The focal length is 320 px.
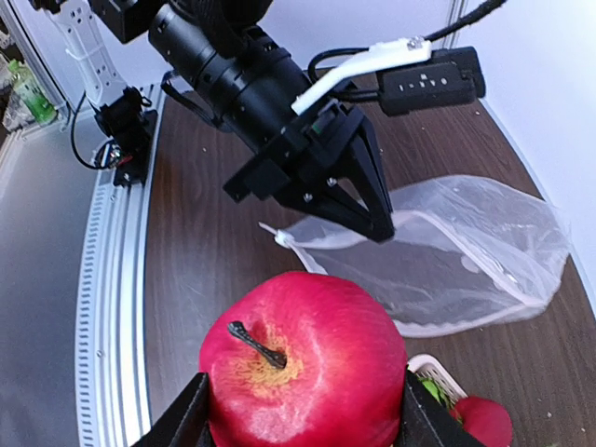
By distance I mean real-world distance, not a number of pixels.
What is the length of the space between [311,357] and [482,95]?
134 millimetres

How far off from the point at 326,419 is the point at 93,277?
1.639 ft

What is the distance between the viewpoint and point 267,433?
0.07 metres

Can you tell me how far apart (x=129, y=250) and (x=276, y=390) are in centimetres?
46.2

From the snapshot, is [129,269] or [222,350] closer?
[222,350]

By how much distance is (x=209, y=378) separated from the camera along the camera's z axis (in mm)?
84

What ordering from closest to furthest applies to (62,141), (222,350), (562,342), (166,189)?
(222,350) → (562,342) → (166,189) → (62,141)

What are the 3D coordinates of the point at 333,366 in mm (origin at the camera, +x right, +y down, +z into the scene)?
(8, 36, 73)

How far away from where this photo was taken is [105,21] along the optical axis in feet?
0.48

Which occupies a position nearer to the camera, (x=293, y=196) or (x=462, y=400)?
(x=293, y=196)

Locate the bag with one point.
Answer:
[447,261]

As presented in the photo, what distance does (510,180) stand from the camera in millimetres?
493

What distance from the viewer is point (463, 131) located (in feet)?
1.81

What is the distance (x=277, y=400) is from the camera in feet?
0.23

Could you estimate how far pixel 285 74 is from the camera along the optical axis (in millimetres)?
162

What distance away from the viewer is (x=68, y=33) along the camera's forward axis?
0.28 m

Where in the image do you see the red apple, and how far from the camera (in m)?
(303, 372), 0.074 m

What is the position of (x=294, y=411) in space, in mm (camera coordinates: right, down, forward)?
(-2, 46, 68)

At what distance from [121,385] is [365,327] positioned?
424 mm
